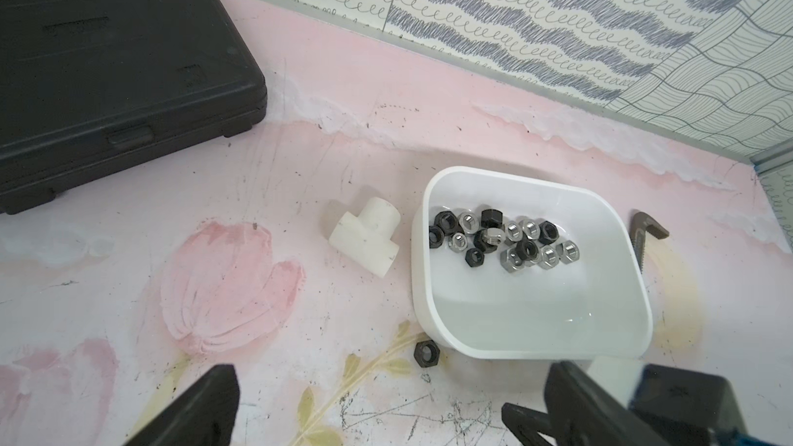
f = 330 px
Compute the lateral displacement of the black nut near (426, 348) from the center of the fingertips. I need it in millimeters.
Just about 30 mm right.

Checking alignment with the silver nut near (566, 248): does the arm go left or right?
From what I can see, right.

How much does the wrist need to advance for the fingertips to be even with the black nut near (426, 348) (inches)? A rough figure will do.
6 in ahead.

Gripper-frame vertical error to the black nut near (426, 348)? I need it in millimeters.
The TCP, moving up or down in the gripper's frame to center on the black nut near (426, 348), needs to go 171 mm down.

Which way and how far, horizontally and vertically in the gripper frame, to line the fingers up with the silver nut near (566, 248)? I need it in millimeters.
It's 210 mm right and 146 mm down in the gripper's frame.

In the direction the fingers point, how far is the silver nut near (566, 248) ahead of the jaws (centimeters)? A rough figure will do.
Looks like 27 cm.

